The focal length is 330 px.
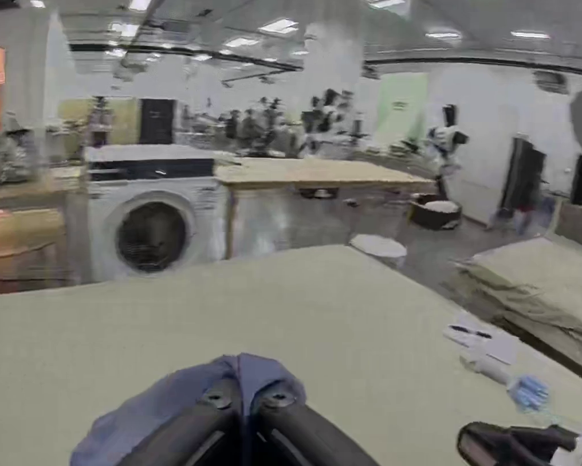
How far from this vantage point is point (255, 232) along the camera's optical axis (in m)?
3.361

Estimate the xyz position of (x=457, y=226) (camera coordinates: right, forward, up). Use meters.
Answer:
(2.450, 4.429, 0.090)

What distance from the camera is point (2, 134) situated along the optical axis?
103.5 centimetres

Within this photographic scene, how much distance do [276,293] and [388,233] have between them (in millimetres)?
3027

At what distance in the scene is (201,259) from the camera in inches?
61.90

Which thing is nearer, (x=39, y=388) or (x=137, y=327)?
(x=39, y=388)

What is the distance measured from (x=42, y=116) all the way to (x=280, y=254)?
5.752 metres

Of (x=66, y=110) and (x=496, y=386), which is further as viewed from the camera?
(x=66, y=110)

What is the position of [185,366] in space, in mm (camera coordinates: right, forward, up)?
(-202, 583, -265)

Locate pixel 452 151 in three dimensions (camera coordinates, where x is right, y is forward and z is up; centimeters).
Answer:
(203.0, 370.4, 99.6)

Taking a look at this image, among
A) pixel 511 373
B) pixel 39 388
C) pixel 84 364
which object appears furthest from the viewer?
pixel 511 373

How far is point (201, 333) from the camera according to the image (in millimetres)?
689

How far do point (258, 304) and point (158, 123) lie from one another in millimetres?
7562

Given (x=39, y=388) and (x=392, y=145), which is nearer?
(x=39, y=388)

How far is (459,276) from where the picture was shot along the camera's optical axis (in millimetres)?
1752

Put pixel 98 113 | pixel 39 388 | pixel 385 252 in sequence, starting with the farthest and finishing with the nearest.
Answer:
pixel 98 113 > pixel 385 252 > pixel 39 388

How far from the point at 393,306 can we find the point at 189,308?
1.881 feet

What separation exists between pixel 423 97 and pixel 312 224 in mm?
2788

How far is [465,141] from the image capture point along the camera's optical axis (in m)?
3.543

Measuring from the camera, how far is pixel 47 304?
656 millimetres

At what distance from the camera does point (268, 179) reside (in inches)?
63.84

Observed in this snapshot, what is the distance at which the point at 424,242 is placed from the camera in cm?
353.7

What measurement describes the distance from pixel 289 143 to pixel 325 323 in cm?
647.0
